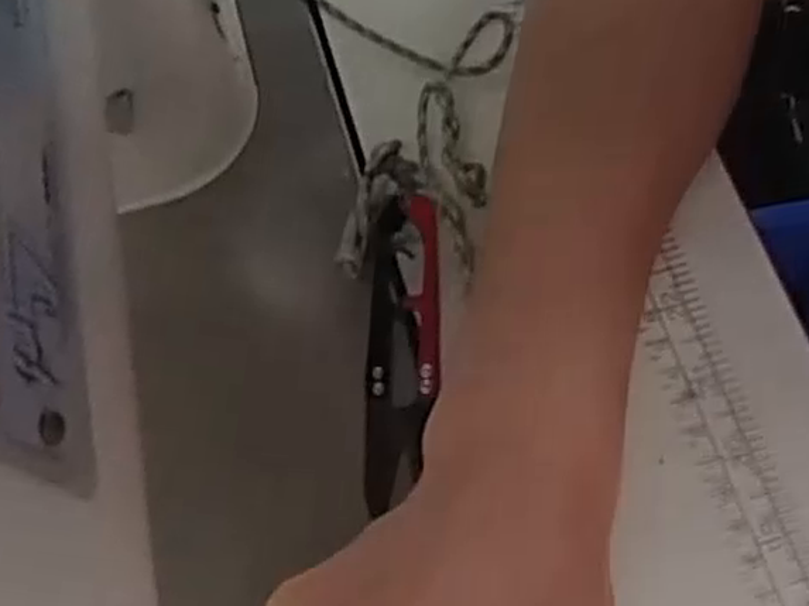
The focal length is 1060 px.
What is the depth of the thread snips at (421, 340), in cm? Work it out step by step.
Endpoints: (394, 198), (388, 510)
True size ≈ 9.9 cm
Apparent size = √((394 − 388)² + (510 − 198)²) = 312 px
Distance = focal length × true size / apparent size = 1060 × 9.9 / 312 = 33.6 cm
